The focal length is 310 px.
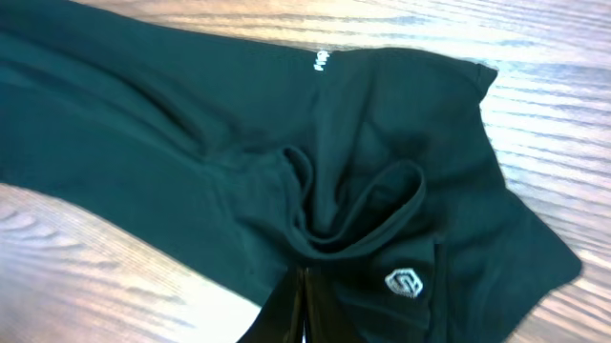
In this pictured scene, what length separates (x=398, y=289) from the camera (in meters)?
0.21

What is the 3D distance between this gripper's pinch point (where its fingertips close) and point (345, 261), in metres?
0.14

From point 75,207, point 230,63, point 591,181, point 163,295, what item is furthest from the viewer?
point 75,207

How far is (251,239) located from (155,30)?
206mm

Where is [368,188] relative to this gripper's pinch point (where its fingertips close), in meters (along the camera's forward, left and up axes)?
(0.128, -0.048, 0.022)

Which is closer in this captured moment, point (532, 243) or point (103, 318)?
point (532, 243)

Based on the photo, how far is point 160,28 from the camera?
0.908 feet

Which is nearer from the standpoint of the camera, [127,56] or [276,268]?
[276,268]

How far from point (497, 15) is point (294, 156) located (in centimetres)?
17.0

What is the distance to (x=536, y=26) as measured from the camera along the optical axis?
201mm

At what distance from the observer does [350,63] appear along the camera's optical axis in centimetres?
22.5

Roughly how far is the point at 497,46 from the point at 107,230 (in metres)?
0.37

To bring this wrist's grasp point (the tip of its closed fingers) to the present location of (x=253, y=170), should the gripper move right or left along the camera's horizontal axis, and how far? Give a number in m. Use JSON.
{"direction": "left", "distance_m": 0.039}

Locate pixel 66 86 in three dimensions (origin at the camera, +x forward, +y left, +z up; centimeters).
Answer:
(30.5, 23.5, 8.4)

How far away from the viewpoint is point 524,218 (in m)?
0.20

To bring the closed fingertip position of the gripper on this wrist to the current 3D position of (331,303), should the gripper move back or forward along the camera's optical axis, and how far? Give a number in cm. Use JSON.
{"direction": "back", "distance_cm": 2.7}

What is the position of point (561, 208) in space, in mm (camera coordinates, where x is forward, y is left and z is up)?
(199, -168, -25)

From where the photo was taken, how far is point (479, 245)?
0.21m

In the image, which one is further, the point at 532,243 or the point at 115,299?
the point at 115,299

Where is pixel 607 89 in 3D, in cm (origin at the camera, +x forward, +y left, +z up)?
(19.1, -19.0, 5.0)

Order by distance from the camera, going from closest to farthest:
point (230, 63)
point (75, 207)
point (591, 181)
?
point (591, 181), point (230, 63), point (75, 207)

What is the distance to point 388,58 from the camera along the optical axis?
0.711 ft

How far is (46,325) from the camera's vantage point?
32.9cm

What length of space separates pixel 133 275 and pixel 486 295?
0.986 feet

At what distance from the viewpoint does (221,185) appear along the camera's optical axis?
0.26 metres

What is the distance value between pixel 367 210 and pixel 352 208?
0.01 metres

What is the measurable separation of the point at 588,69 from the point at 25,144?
494mm
